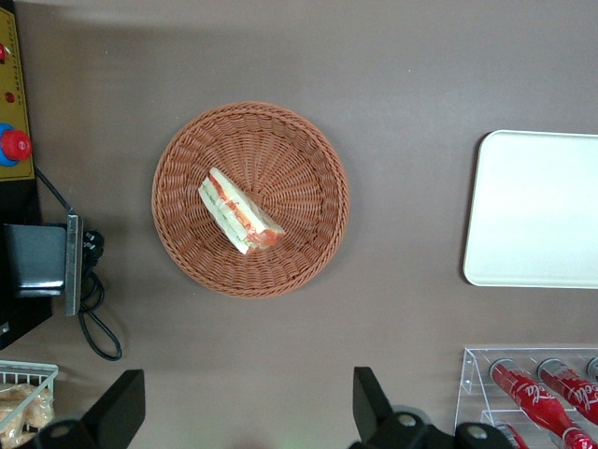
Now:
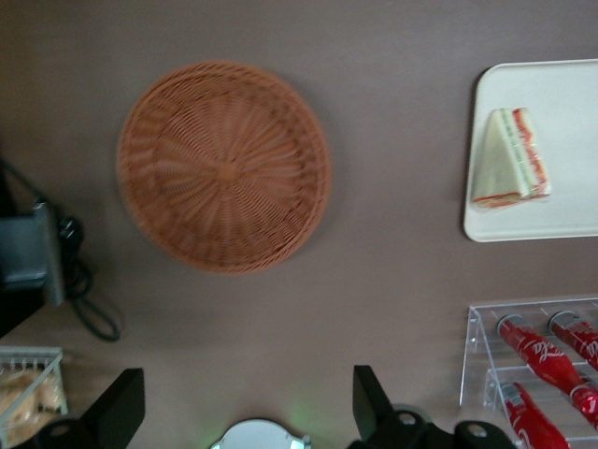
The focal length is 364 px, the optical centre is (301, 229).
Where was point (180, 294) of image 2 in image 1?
[189, 316]
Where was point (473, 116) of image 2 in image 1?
[475, 172]
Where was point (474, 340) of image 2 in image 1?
[468, 381]
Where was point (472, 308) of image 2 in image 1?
[467, 350]
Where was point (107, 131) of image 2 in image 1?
[144, 154]
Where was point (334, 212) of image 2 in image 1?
[346, 248]
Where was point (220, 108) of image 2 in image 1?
[252, 144]
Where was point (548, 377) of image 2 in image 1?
[541, 419]
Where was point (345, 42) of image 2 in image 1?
[369, 98]
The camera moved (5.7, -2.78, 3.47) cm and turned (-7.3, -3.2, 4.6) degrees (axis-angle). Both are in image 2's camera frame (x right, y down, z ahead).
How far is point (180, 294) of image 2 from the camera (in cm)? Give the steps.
Same point in image 1: (189, 316)
Lens distortion: small
Corrected for the turn = (189, 316) rotated by (7.3, 3.2, -4.6) degrees = (218, 275)
Shift in x = 218 - 180 = 38 px
Pixels from centre = 218 - 301 = -83 px
Depth = (focal length * move right - pixels from centre * move ahead) / shift = (364 * 5.7 - (-83) * 3.47) / 38 = (2074.8 - (-288.01)) / 38 = 2362.81 / 38 = 62.2 cm
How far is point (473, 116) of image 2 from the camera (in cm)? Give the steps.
Same point in image 1: (475, 172)
Lens distortion: small
Corrected for the turn = (475, 172) rotated by (7.3, 3.2, -4.6) degrees = (499, 105)
Shift in x = 499 - 473 = 26 px
Pixels from centre = 499 - 301 = 198 px
Depth = (focal length * move right - pixels from centre * move ahead) / shift = (364 * 5.7 - 198 * 3.47) / 26 = (2074.8 - 687.06) / 26 = 1387.74 / 26 = 53.4 cm
